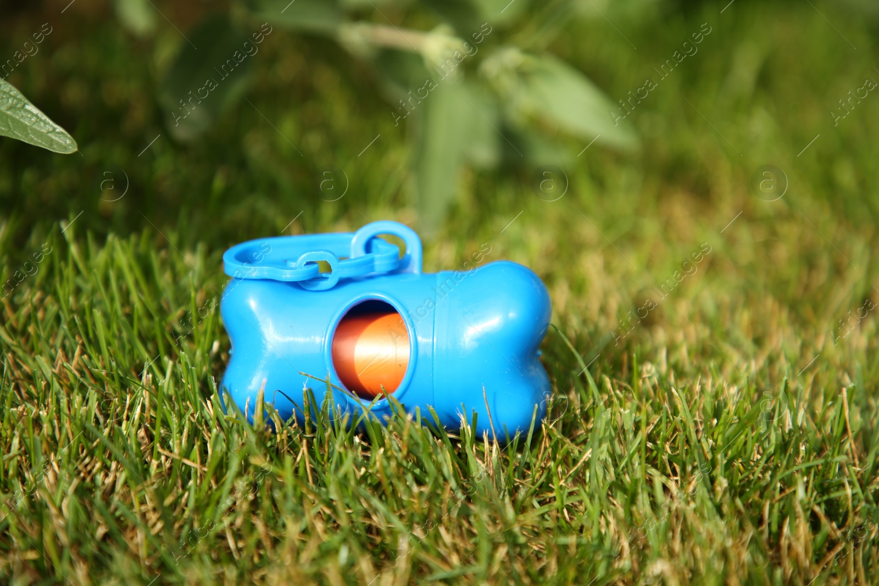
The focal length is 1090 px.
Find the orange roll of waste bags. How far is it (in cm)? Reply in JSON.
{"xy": [371, 352], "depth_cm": 28.8}
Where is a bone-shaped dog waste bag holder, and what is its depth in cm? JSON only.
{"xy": [384, 331], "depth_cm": 29.0}
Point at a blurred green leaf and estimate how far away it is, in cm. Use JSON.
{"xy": [452, 144], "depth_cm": 37.2}
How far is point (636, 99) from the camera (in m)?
0.491
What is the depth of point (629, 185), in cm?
44.4
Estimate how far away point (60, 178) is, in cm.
38.1
